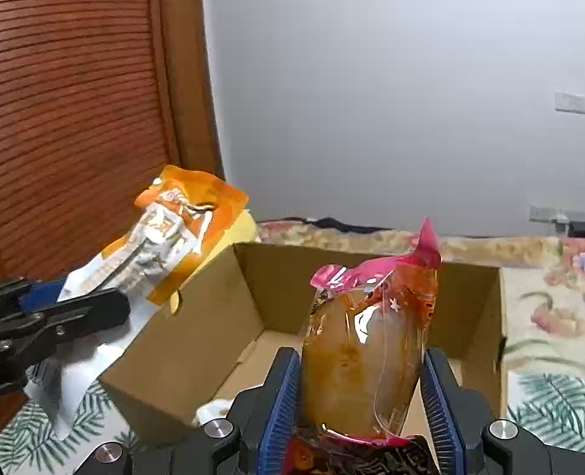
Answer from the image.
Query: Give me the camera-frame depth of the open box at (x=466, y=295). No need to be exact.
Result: 35 cm.
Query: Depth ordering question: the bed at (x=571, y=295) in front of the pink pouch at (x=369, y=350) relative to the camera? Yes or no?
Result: No.
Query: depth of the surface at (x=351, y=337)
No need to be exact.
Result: 10 cm.
